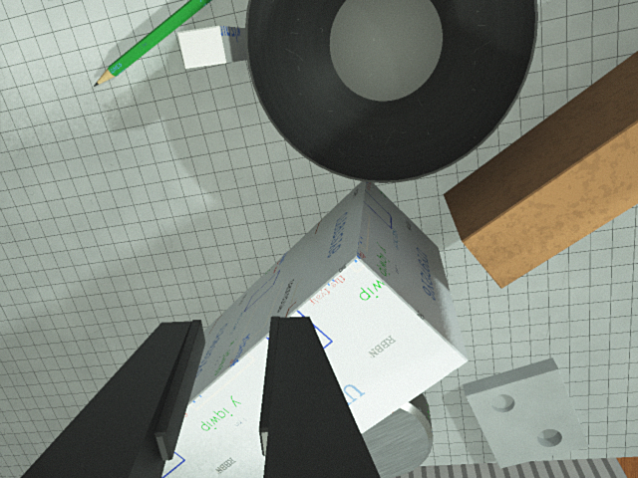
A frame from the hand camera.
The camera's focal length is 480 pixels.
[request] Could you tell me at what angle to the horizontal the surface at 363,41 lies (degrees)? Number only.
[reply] 0
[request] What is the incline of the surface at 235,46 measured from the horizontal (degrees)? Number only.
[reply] 90
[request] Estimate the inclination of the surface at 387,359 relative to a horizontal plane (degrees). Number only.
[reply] 0
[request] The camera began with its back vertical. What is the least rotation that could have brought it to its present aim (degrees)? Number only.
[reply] 66
